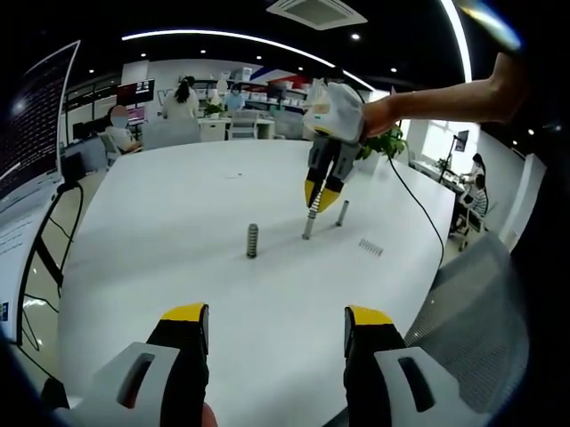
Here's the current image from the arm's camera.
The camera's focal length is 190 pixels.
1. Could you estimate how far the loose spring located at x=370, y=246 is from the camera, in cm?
Measured from the camera, the loose spring located at x=370, y=246 is 35.8 cm away.
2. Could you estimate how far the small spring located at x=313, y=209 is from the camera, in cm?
Measured from the camera, the small spring located at x=313, y=209 is 32.2 cm away.
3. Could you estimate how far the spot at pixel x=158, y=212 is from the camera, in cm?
Measured from the camera, the spot at pixel x=158, y=212 is 35.5 cm away.
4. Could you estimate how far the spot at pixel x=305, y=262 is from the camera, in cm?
Measured from the camera, the spot at pixel x=305, y=262 is 30.1 cm away.
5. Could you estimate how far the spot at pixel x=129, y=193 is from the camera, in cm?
Measured from the camera, the spot at pixel x=129, y=193 is 40.6 cm away.
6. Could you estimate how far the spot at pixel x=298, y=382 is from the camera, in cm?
Measured from the camera, the spot at pixel x=298, y=382 is 14.4 cm away.
